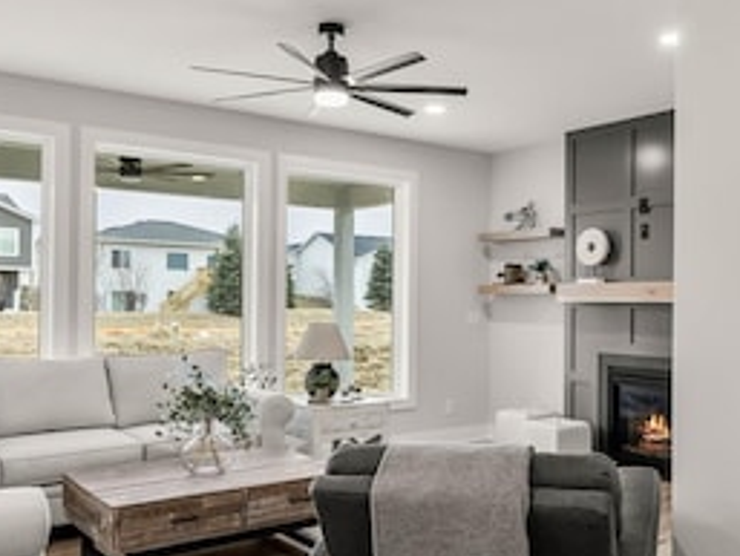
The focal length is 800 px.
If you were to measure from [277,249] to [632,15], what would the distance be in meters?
3.29

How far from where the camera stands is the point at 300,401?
6369mm

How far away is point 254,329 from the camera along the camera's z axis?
626cm

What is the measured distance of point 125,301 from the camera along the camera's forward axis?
5.86 m

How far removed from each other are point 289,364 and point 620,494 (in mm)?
4617

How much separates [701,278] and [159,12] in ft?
9.93

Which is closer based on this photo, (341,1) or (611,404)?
(341,1)

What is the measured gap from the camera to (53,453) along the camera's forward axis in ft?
14.7

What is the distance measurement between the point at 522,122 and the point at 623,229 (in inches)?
45.2

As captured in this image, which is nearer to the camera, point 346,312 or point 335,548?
point 335,548

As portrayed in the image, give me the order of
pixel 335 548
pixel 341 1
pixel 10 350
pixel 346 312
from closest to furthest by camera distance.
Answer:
pixel 335 548 → pixel 341 1 → pixel 10 350 → pixel 346 312

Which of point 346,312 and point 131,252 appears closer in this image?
point 131,252

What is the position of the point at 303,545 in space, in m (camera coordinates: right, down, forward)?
(-0.32, 1.41, 4.22)

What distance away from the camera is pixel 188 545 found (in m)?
3.64

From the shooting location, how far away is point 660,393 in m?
5.82

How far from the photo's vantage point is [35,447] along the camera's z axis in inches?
180

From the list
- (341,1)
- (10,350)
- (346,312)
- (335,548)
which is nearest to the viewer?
(335,548)

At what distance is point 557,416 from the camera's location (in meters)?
6.38

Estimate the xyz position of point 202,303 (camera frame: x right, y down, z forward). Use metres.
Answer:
(-1.20, 0.21, 6.19)

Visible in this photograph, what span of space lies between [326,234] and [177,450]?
9.02 feet

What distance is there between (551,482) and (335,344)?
3648mm

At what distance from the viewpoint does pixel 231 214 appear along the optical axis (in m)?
6.32

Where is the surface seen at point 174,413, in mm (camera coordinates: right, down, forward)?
(-951, 691, 4159)
